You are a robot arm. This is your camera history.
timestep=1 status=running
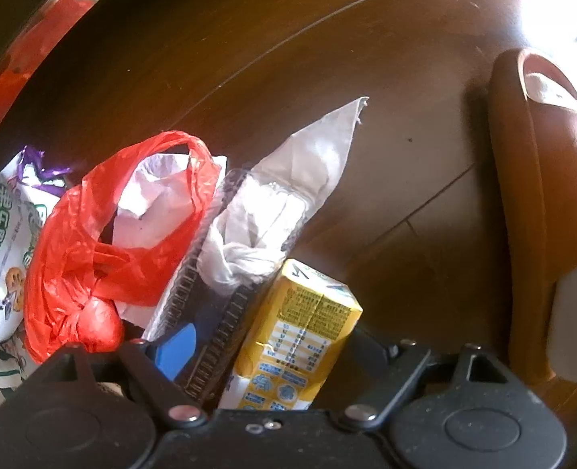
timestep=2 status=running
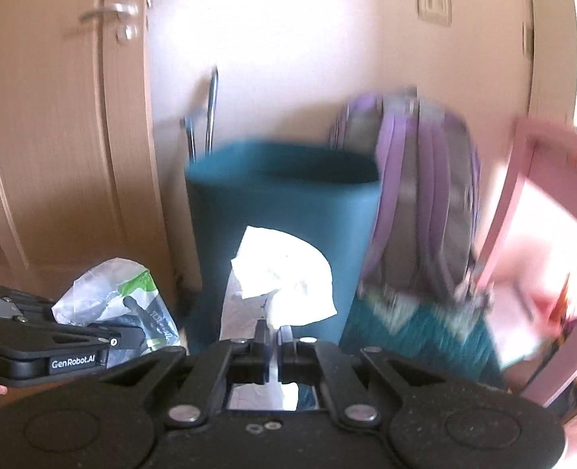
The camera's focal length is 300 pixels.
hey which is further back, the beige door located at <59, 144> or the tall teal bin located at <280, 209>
beige door

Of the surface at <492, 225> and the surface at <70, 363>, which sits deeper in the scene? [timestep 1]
surface at <492, 225>

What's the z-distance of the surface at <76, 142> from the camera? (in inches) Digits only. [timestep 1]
8

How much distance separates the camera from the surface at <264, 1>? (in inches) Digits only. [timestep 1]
7

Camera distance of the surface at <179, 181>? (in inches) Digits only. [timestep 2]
34

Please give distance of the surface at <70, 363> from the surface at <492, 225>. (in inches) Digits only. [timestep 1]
10

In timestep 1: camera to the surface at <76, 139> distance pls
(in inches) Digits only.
8

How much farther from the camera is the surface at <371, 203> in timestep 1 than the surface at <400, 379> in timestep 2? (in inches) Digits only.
5

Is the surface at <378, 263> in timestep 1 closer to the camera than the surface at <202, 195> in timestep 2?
Yep

